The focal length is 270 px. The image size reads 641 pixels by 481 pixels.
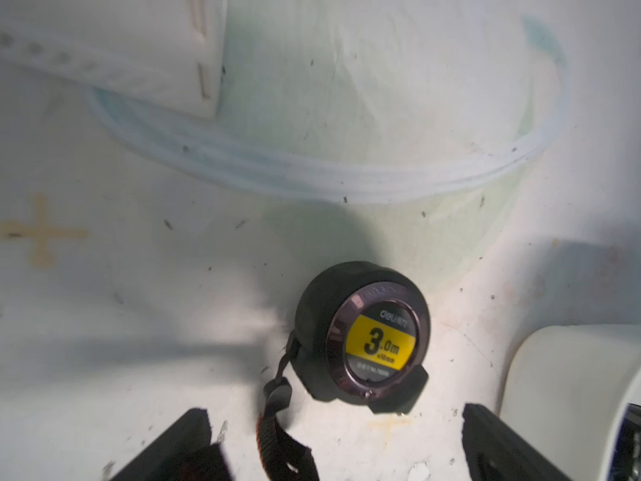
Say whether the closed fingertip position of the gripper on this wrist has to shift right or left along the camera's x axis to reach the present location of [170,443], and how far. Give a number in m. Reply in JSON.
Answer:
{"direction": "left", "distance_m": 0.045}

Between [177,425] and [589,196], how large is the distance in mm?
295

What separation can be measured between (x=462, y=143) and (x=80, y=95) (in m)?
0.175

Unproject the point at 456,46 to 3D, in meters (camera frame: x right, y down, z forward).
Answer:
(0.075, -0.099, 0.150)

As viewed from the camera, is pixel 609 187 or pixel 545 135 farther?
pixel 609 187

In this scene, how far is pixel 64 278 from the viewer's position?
10.1 cm

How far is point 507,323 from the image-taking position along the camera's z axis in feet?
0.600

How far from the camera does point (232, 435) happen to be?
0.123m

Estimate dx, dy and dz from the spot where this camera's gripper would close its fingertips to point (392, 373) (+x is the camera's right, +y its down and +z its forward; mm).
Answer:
(25, -4, 17)

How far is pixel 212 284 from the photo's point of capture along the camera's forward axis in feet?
0.383

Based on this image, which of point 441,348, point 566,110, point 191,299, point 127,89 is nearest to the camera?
point 127,89

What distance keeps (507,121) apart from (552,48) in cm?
5.9

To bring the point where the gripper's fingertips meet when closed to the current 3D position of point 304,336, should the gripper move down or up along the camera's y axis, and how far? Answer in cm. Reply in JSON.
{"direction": "up", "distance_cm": 2.0}

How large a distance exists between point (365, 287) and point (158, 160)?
0.300 feet

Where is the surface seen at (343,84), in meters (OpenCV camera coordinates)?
(0.011, -0.068, 0.130)

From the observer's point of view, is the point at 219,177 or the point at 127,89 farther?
the point at 219,177

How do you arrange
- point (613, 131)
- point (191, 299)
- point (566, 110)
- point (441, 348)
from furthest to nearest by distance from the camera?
point (613, 131)
point (566, 110)
point (441, 348)
point (191, 299)

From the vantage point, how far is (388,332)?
0.106 m

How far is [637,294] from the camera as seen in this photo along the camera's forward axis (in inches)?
9.66

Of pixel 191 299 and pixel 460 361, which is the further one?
pixel 460 361

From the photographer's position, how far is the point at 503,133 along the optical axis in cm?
16.7

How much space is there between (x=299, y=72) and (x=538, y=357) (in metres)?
0.212

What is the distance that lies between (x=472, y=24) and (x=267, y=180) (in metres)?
0.143

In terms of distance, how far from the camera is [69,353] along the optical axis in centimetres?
10.2

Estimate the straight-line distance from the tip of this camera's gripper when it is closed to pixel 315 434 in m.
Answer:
0.062

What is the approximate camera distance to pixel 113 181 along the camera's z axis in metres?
0.104

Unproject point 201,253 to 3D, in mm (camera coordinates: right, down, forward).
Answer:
(-49, 5, 115)
